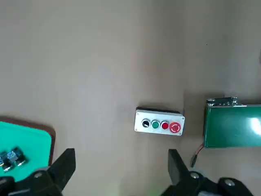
Question for the scene: gripper goes 36 inches ahead in its facing direction — is the box at 159,121 still beyond it? (Y/N)
N
Camera view: the box at 159,121 left or right of the gripper?
right
